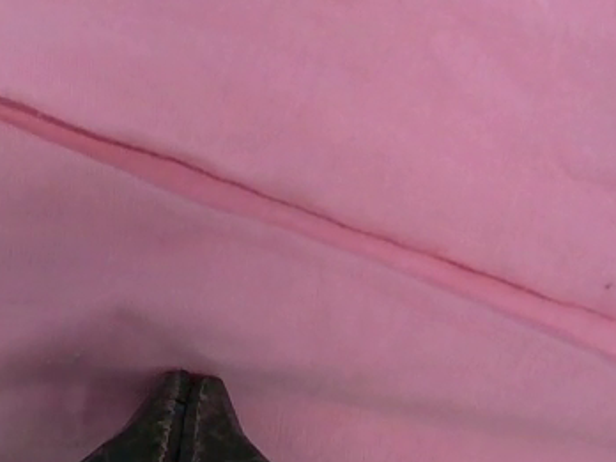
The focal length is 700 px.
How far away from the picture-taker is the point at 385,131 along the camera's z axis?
0.16 meters

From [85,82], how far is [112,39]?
0.42 inches

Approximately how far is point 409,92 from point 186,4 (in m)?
0.05

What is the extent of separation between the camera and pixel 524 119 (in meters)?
0.16

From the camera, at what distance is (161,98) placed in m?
0.15

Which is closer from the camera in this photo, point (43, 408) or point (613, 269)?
point (43, 408)

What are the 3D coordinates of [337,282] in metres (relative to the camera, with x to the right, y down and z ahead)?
(0.006, 0.011, 0.151)

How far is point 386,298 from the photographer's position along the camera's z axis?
15.2 centimetres

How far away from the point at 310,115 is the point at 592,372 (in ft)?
0.27

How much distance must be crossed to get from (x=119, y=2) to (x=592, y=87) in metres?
0.10

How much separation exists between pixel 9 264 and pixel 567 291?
0.12m

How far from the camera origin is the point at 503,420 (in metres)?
0.15

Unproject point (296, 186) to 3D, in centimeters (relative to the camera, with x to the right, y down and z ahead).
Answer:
(-0.3, -0.9, 15.3)

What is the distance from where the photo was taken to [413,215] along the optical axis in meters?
0.16

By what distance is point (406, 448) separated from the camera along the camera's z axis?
14.9cm

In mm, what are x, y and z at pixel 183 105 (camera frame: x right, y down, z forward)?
(-27, -27, 152)

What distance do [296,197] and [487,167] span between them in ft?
0.14

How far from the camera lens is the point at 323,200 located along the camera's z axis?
0.15m

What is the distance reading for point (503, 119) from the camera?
0.16m
